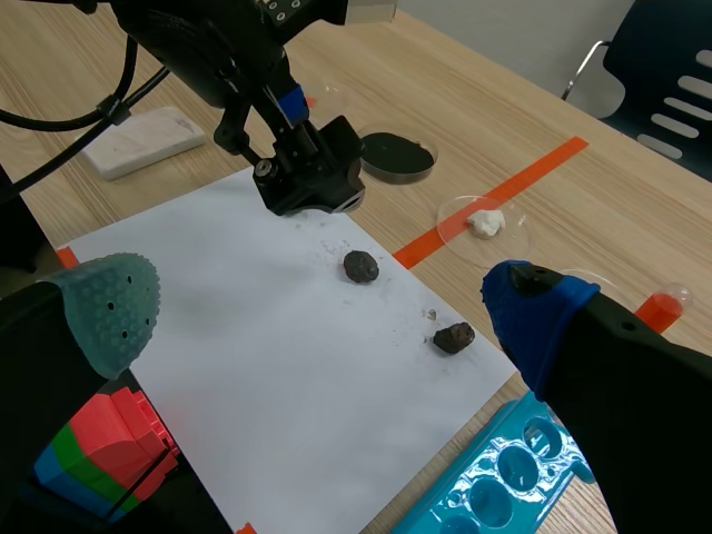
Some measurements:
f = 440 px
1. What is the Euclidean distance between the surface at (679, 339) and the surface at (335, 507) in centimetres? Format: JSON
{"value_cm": 31.1}
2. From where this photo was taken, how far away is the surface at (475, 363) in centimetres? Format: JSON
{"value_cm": 32.1}
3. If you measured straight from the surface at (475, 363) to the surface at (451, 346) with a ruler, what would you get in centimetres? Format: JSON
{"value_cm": 2.4}
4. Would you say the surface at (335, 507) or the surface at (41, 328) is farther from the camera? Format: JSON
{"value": "surface at (335, 507)"}
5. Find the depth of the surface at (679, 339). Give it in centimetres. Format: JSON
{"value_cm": 36.0}
